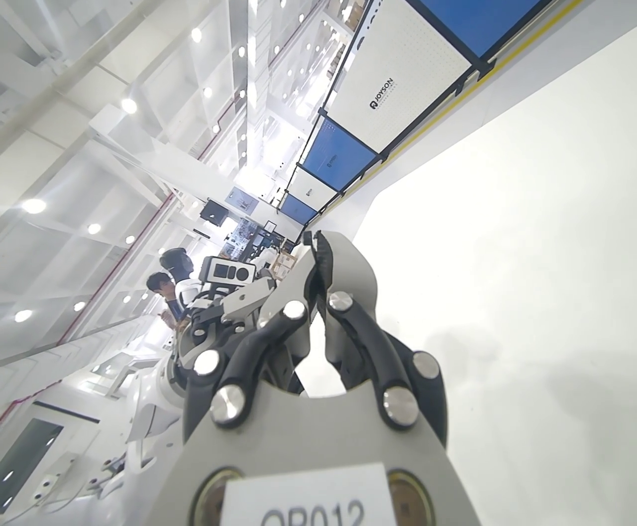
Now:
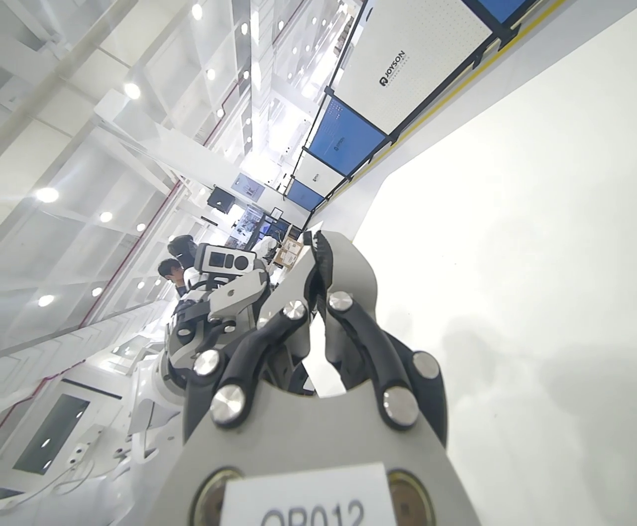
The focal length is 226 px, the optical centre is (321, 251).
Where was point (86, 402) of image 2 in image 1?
[59, 427]
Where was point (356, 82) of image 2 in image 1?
[348, 104]
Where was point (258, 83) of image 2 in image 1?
[253, 102]
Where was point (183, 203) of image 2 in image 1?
[175, 215]
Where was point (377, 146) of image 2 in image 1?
[368, 164]
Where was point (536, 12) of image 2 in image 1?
[512, 47]
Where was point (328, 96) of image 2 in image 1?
[322, 117]
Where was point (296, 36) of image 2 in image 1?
[291, 59]
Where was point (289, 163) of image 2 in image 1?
[283, 177]
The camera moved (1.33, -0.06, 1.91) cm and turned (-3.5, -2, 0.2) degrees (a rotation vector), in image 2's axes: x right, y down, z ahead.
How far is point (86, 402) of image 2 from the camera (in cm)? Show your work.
Match in image 1: (59, 427)
Lens distortion: too large to triangulate
Estimated depth ~ 489.9 cm
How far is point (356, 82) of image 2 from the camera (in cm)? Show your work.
Match in image 1: (348, 104)
Lens distortion: small
Corrected for the turn = (348, 104) rotated by (3.5, 2, -0.2) degrees = (357, 83)
Disparity in x = 357 - 356 = 1 px, too small to triangulate
Estimated depth ~ 253.1 cm
